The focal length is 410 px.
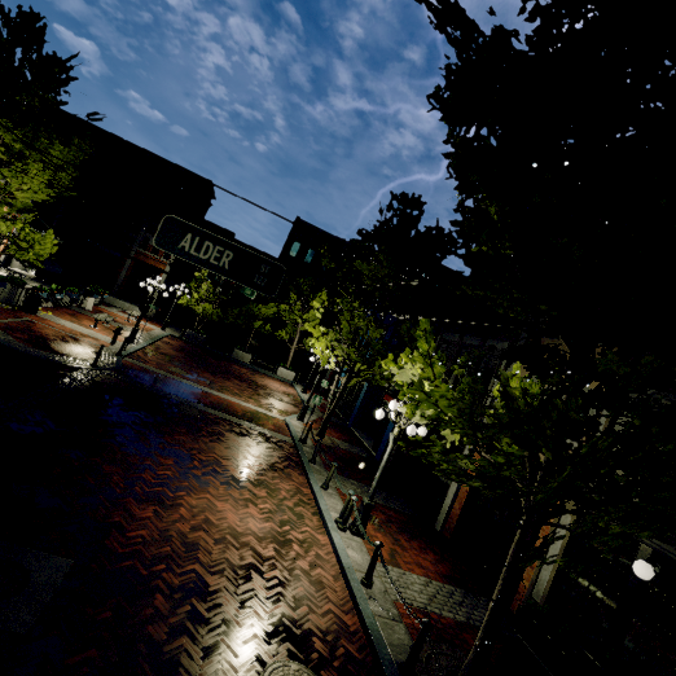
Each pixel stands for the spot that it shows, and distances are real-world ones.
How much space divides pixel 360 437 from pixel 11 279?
1807 centimetres

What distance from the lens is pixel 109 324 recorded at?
23177mm

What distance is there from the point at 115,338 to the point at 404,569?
605 inches

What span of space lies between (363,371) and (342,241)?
2430cm

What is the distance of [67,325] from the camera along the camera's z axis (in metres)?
18.6

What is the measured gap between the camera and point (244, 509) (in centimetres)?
970

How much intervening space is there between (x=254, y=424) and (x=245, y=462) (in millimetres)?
4405

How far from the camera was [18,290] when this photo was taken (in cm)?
1736

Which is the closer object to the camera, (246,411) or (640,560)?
(640,560)

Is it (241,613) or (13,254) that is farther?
(13,254)

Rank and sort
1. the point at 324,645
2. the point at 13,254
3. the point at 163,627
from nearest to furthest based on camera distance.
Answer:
the point at 163,627 < the point at 324,645 < the point at 13,254

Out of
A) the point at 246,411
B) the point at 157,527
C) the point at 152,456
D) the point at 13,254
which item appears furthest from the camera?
the point at 246,411

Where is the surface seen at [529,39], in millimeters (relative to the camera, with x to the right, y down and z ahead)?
(2438, -3835, 5156)

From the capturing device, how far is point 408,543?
1173 centimetres

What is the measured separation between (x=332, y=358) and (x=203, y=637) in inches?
557

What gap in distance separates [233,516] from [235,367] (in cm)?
1973

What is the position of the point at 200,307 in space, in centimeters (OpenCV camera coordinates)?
(-1002, -227, 2945)

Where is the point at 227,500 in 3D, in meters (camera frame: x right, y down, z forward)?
(-2.58, 3.71, 9.75)

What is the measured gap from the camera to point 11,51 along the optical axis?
1196 cm

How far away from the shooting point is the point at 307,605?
747 centimetres

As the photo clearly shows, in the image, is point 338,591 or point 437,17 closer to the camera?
point 437,17

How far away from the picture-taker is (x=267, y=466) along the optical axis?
12.9m

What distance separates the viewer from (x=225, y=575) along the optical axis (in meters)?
7.23
